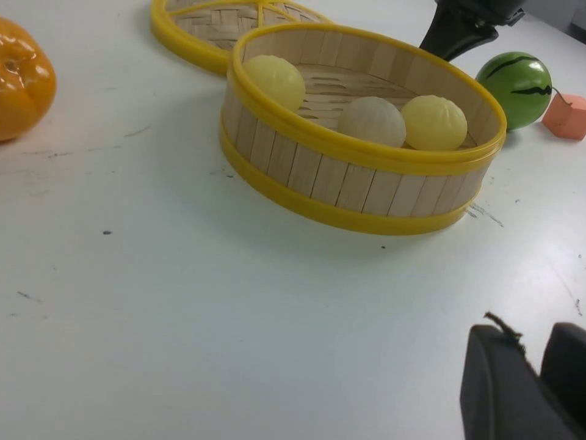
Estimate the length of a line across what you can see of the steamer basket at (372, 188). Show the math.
Actual size ~ 19.5 cm
Edge pixels: (226, 96), (488, 164)
Size in pixels = sqrt((488 - 226)**2 + (164 - 96)**2) = 271 px
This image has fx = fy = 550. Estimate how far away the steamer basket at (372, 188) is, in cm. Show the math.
Distance = focal length * actual size / size in pixels = 550 * 19.5 / 271 = 39.6 cm
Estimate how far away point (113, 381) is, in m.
0.257
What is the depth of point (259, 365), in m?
0.282
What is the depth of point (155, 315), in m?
0.291
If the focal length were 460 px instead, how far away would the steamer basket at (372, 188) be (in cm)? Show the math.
Distance = focal length * actual size / size in pixels = 460 * 19.5 / 271 = 33.1 cm
